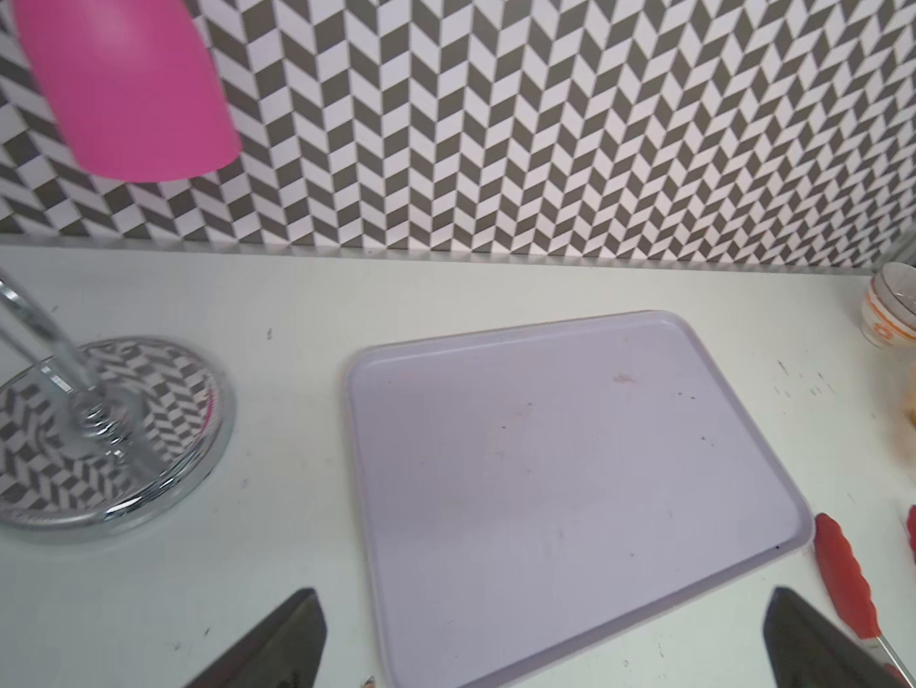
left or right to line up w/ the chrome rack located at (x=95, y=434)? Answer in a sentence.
Compared with the jaws, the chrome rack is off to the left.

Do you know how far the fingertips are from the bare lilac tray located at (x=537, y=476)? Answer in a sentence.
The distance separating the bare lilac tray from the fingertips is 29.4 centimeters.

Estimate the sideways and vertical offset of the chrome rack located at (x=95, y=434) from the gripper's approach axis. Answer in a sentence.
To line the gripper up with the chrome rack located at (x=95, y=434) in its own frame, it should move 28.5 centimeters to the left and 10.4 centimeters down.

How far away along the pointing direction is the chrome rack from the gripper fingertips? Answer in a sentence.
The approach-axis offset between the TCP and the chrome rack is 18.4 centimeters.

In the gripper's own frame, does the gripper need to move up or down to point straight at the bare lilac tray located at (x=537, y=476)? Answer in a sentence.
In the end effector's frame, the vertical direction toward the bare lilac tray located at (x=537, y=476) is down.

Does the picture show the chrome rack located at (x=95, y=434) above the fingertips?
Yes.

